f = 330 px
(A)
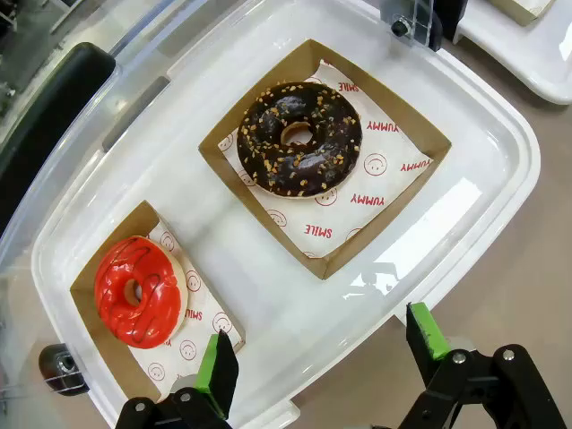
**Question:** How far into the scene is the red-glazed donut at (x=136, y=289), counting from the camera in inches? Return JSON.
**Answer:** {"result_in": 9.9}

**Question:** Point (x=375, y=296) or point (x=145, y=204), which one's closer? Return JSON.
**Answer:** {"result": "point (x=375, y=296)"}

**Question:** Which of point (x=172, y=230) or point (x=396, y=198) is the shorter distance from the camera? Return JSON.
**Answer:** {"result": "point (x=396, y=198)"}

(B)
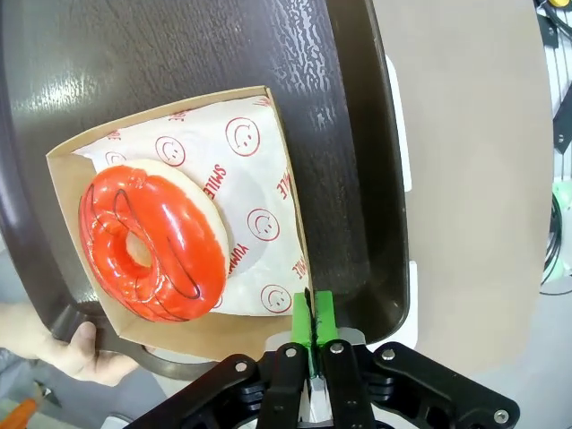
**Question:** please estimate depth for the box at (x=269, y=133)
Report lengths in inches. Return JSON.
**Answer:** {"result_in": 5.3}

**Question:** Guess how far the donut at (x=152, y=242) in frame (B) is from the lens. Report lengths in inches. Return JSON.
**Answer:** {"result_in": 5.2}

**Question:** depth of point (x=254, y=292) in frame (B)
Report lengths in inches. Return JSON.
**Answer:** {"result_in": 6.9}

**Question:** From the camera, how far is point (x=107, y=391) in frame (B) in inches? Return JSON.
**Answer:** {"result_in": 81.8}

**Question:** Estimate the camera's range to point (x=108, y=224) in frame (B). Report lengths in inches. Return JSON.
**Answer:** {"result_in": 5.5}

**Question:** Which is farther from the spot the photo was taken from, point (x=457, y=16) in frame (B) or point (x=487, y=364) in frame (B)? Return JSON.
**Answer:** {"result": "point (x=487, y=364) in frame (B)"}

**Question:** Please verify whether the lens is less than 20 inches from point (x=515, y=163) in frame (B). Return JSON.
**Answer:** {"result": true}

